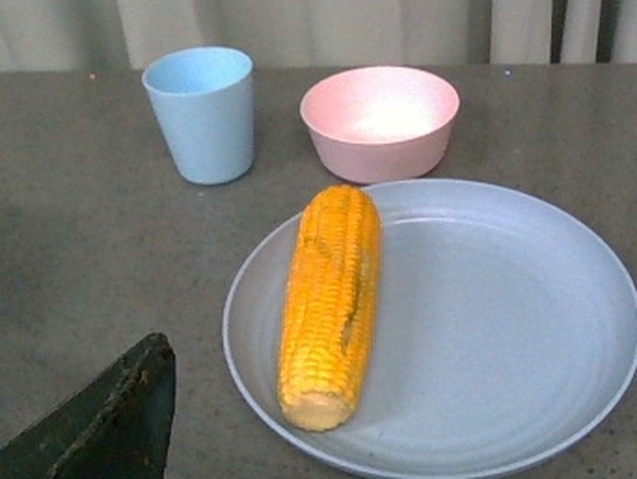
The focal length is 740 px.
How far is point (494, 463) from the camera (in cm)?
34.2
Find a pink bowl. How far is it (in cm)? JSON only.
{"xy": [377, 120], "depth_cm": 60.3}
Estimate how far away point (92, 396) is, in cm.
8.3
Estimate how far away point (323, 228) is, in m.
0.420
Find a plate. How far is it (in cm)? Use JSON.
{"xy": [511, 328], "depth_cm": 41.5}
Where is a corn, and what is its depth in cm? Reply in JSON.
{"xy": [328, 323], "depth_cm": 36.5}
